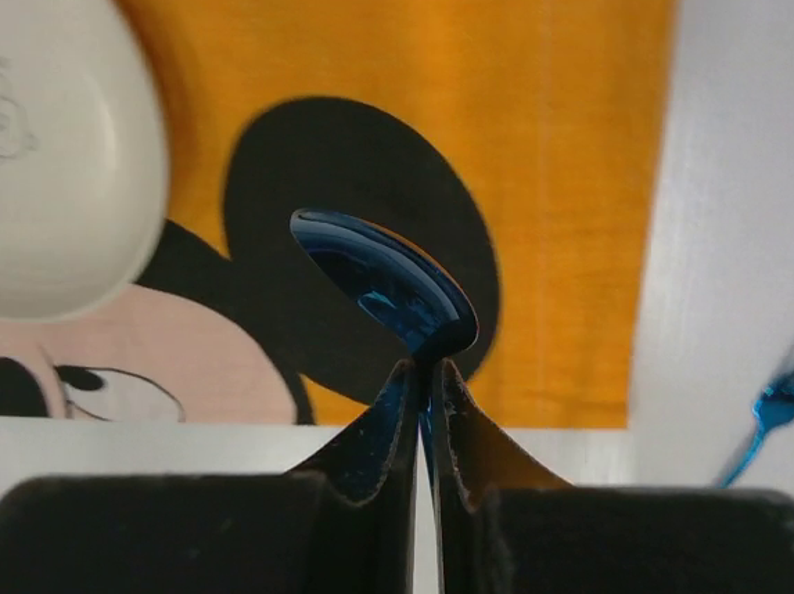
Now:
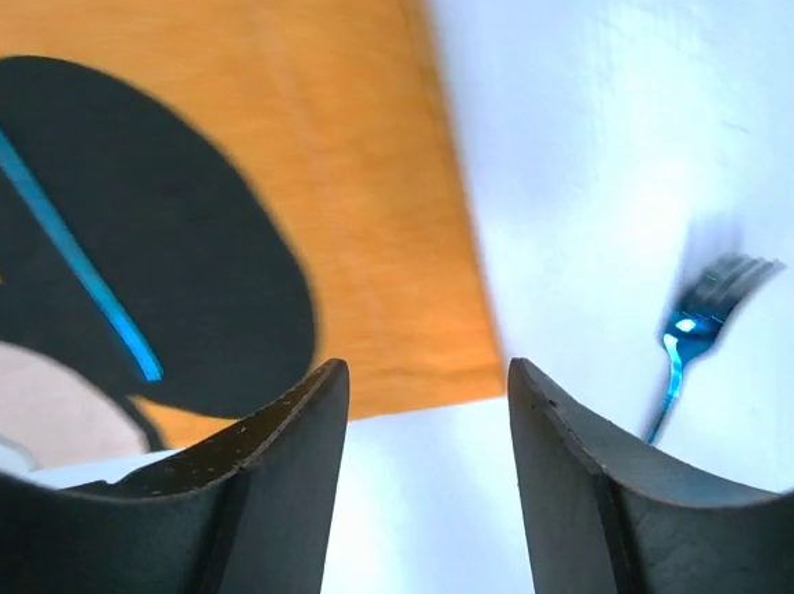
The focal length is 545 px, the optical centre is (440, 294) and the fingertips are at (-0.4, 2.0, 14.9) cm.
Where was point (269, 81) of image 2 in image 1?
[532, 158]
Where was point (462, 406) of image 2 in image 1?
[588, 430]
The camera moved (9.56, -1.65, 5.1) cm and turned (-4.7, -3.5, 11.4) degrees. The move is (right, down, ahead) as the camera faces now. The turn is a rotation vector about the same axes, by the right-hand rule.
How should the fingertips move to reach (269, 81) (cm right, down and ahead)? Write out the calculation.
Match in image 1: (532, 158)
Lens distortion: small
Without the rotation = (532, 158) rotated by (4.7, 3.5, -11.4) degrees = (535, 88)
Shift in x = 535 - 269 = 266 px
Pixels from centre = 535 - 440 = 95 px
Depth = (focal length * move right - pixels from centre * move ahead) / shift = (545 * 9.56 - 95 * 5.1) / 266 = (5210.2 - 484.5) / 266 = 4725.7 / 266 = 17.8 cm
Right of the camera = (x - centre x) * depth / focal length = (269 - 440) * 17.8 / 545 = -5.6 cm
Down from the camera = (y - centre y) * depth / focal length = (81 - 294) * 17.8 / 545 = -7.0 cm
From the fingertips = (right, down, depth) - fingertips = (-5.6, -7.0, 17.8) - (-0.4, 2.0, 14.9) = (-5.2, -9.0, 2.9) cm
Between the fingers? no
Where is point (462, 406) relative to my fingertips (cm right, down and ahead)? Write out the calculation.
Match in image 1: (588, 430)
Lens distortion: small
Without the rotation = (588, 430) rotated by (4.7, 3.5, -11.4) degrees = (642, 351)
Shift in x = 642 - 462 = 180 px
Pixels from centre = 642 - 440 = 202 px
Depth = (focal length * move right - pixels from centre * move ahead) / shift = (545 * 9.56 - 202 * 5.1) / 180 = (5210.2 - 1030.2) / 180 = 4180 / 180 = 23.2 cm
Right of the camera = (x - centre x) * depth / focal length = (462 - 440) * 23.2 / 545 = 0.9 cm
Down from the camera = (y - centre y) * depth / focal length = (406 - 294) * 23.2 / 545 = 4.8 cm
From the fingertips = (right, down, depth) - fingertips = (0.9, 4.8, 23.2) - (-0.4, 2.0, 14.9) = (1.3, 2.8, 8.3) cm
Between the fingers? no
